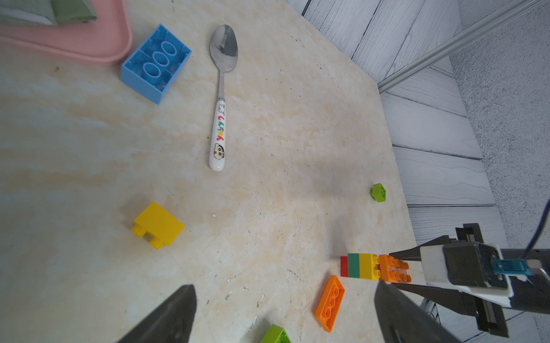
1. How far does the pink tray seen at x=89, y=50 sit to either side of the jaws in millimetres? Use a full sentence.
The left-right offset of the pink tray seen at x=89, y=50 with respect to the end effector is 157 millimeters left.
2. camera image wise should i go up or down to be aiming at the pink tray seen at x=89, y=50
Use a full sentence.
Judging by the wrist camera, the tool tip reaches alignment with the pink tray seen at x=89, y=50 by moving up.
